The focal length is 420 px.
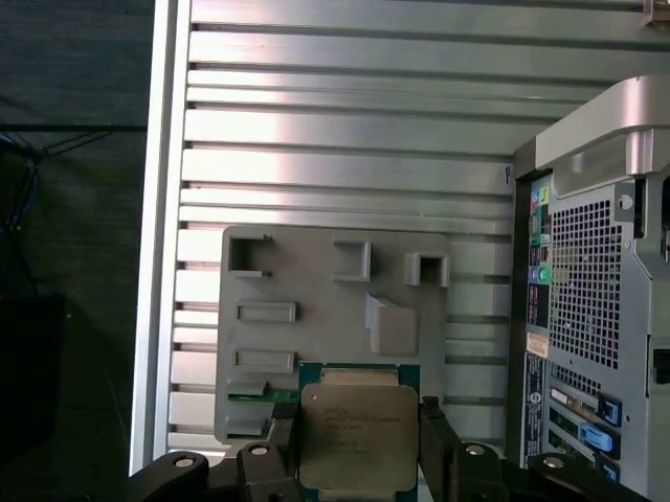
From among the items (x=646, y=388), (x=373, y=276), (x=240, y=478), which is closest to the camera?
(x=240, y=478)

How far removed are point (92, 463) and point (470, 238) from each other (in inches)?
53.39

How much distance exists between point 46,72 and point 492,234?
4.879ft

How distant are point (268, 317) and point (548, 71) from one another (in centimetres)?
36.7

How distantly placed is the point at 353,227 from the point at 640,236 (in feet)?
0.756

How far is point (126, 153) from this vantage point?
4.207 feet

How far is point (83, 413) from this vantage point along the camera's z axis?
1.241 m

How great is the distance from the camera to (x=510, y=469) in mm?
109

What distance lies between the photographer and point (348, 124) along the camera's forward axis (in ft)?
1.348

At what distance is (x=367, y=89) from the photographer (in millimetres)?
412

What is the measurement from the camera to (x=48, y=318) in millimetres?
1193

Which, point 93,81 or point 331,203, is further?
point 93,81

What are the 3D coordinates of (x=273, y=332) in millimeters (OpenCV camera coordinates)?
(-57, 73, 397)

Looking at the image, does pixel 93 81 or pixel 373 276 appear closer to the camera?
pixel 373 276

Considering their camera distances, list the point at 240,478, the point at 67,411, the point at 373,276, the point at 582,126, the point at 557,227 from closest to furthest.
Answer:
1. the point at 240,478
2. the point at 582,126
3. the point at 557,227
4. the point at 373,276
5. the point at 67,411

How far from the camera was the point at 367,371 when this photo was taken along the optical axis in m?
0.166

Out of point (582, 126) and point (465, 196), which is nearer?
point (582, 126)

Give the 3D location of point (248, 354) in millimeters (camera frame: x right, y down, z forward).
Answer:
(-79, 93, 389)

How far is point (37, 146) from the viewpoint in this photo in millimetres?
1186

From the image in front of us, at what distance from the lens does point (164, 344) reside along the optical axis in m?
0.406

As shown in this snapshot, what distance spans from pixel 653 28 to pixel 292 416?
51.5 centimetres

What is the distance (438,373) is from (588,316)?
0.150 meters

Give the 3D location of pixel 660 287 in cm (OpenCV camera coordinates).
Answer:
(18.6, 1.8, 23.3)
